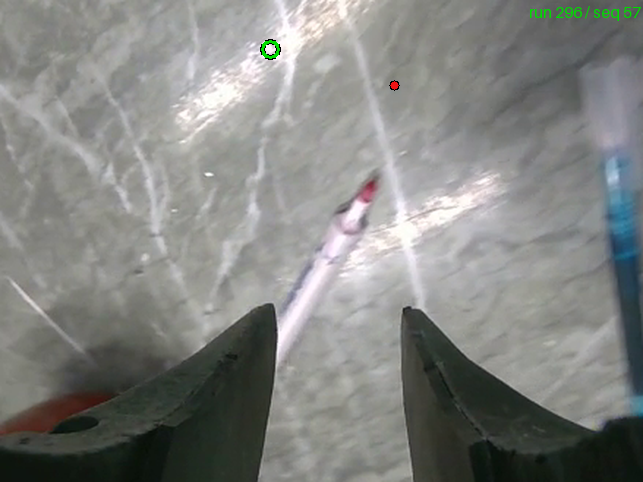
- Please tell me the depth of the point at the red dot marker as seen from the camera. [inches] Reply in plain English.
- About 7.5 in from the camera.
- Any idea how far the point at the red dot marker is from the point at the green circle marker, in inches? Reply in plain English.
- ~1.7 in
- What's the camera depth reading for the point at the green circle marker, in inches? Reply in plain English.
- Depth: 7.8 in.
